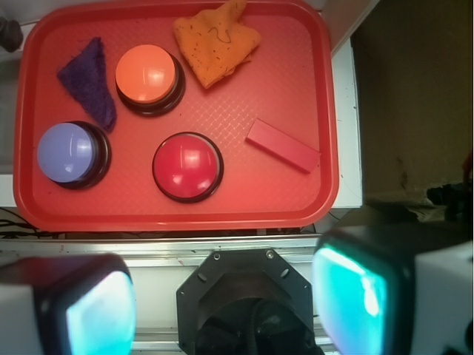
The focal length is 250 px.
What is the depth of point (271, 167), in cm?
31.6
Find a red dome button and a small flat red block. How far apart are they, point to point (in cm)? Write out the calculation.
Red dome button: pixel (187, 165), depth ~ 28.8 cm
Small flat red block: pixel (282, 145), depth ~ 29.8 cm
Gap across the image ~ 11.8 cm
Depth gap = 29.8 - 28.8 = 1.0 cm
Distance = sqrt(gap across the image**2 + depth gap**2) = sqrt(11.8**2 + 1.0**2) = 11.8 cm
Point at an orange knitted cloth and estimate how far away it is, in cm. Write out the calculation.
Location: (216, 41)
Edge pixels: (184, 57), (252, 28)
Apparent size = sqrt((252 - 184)**2 + (57 - 28)**2) = 74 px
Real size ~ 9.7 cm
Distance from the camera = focal length * real size / apparent size = 250 * 9.7 / 74 = 32.8 cm
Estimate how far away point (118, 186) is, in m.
0.314
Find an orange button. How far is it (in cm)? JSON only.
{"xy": [148, 75], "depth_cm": 28.7}
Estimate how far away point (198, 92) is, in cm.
32.0
